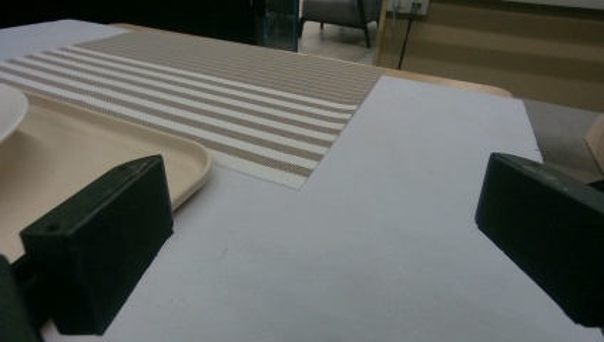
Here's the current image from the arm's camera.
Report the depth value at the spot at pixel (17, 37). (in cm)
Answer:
about 49.3cm
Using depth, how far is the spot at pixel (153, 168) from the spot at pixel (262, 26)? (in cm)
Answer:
about 169.6cm
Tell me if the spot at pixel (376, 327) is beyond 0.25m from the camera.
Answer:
no
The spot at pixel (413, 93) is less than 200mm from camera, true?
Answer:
no
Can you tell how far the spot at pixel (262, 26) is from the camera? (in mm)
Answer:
about 1593mm
